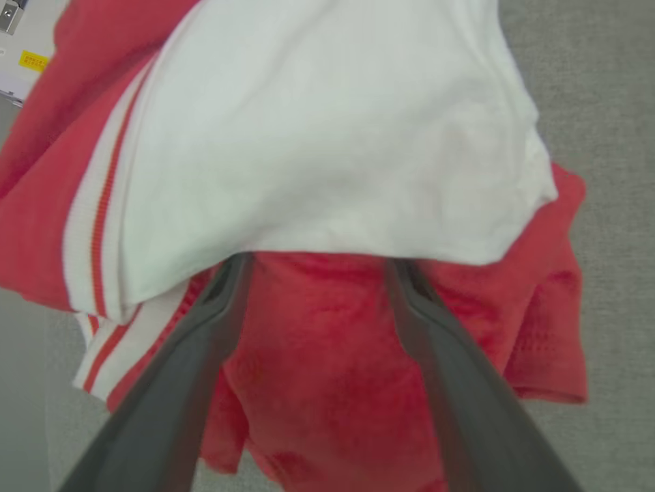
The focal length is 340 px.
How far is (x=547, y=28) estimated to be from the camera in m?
0.122

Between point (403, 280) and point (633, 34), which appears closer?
point (403, 280)

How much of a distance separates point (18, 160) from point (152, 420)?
0.088 meters

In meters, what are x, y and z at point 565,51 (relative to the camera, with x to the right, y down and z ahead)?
(0.087, -0.071, 0.121)

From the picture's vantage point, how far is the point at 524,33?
0.405ft

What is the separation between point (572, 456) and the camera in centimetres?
12.0

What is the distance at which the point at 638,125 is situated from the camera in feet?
0.387

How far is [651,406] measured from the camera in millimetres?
118

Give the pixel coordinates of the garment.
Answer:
[334,383]

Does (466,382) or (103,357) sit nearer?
(466,382)

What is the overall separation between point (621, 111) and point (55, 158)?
183 millimetres

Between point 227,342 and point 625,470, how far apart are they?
14.7 cm

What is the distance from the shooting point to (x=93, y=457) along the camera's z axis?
2.00 inches

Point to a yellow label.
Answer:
(33, 61)

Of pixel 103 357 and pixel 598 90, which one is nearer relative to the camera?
pixel 103 357

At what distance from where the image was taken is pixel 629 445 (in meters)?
0.119

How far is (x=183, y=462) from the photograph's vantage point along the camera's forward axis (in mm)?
61

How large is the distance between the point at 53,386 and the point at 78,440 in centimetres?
2.9

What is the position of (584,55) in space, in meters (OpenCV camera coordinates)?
(0.094, -0.069, 0.121)
